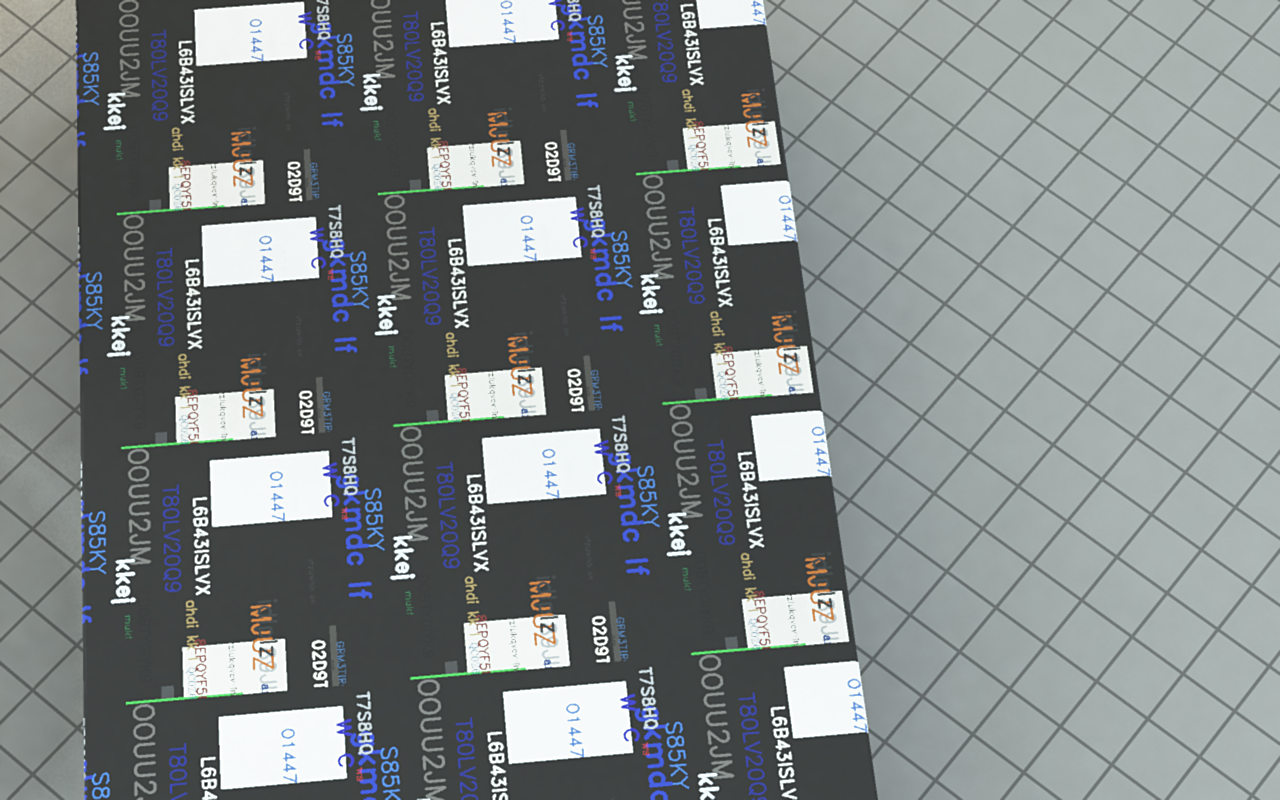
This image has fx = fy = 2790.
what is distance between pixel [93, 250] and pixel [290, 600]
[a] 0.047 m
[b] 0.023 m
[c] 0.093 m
c

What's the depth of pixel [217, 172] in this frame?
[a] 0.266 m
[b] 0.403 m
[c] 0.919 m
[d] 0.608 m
d

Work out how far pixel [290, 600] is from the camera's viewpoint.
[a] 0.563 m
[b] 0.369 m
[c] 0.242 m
a

